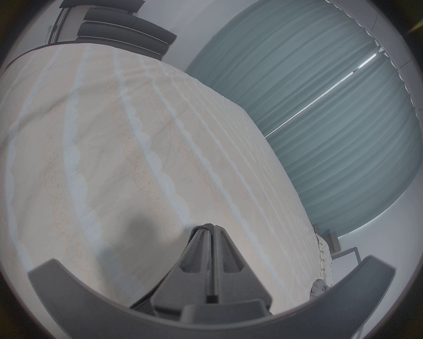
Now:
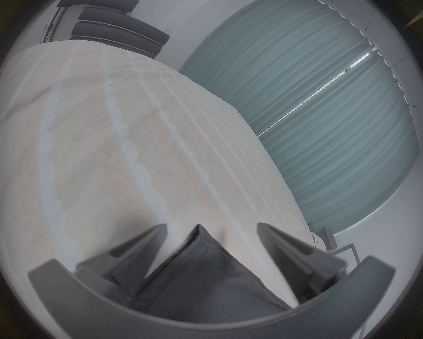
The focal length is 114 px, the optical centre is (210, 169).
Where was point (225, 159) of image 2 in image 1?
[236, 164]
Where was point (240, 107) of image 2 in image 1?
[248, 107]
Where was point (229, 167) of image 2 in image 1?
[239, 171]
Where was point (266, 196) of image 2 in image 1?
[272, 198]
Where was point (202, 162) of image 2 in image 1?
[216, 168]
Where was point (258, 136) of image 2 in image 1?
[265, 136]
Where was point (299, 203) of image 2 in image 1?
[304, 204]
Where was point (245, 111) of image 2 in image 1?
[253, 111]
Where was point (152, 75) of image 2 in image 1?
[165, 80]
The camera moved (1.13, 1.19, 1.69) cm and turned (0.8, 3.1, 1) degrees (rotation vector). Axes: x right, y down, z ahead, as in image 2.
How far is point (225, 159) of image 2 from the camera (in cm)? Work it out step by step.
In image 1: (236, 164)
Lens distortion: small
With the camera's turn undone = (236, 164) rotated by (-0.8, -3.1, -1) degrees = (229, 165)
Disparity in y = 165 - 159 = 6 px, too small to triangulate
Depth ≈ 23.3 cm
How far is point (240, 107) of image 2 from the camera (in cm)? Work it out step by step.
In image 1: (248, 107)
Lens distortion: too large to triangulate
Depth ≈ 125.7 cm
